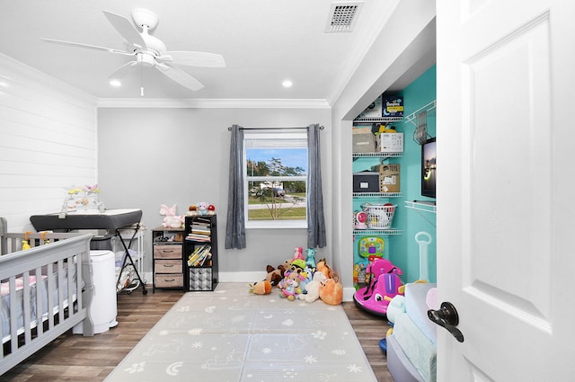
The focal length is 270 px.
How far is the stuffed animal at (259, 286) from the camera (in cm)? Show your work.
Opposite edges: (250, 288), (272, 286)
Real size ≈ 26.7 cm
Size in the image = sqrt((272 - 250)^2 + (288 - 286)^2) = 22 px
Distance = focal length * real size / size in the image = 270 * 26.7 / 22 = 327.7 cm
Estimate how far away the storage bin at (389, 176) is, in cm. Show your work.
Opposite edges: (389, 163), (389, 192)
Real size ≈ 35.8 cm
Size in the image = 192 - 163 = 29 px
Distance = focal length * real size / size in the image = 270 * 35.8 / 29 = 333.3 cm
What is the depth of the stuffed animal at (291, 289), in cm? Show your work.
Opposite edges: (280, 290), (301, 290)
Real size ≈ 25.3 cm
Size in the image = 301 - 280 = 21 px
Distance = focal length * real size / size in the image = 270 * 25.3 / 21 = 325.3 cm
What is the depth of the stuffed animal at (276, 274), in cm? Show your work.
Opposite edges: (272, 266), (272, 286)
Real size ≈ 25.8 cm
Size in the image = 286 - 266 = 20 px
Distance = focal length * real size / size in the image = 270 * 25.8 / 20 = 348.3 cm
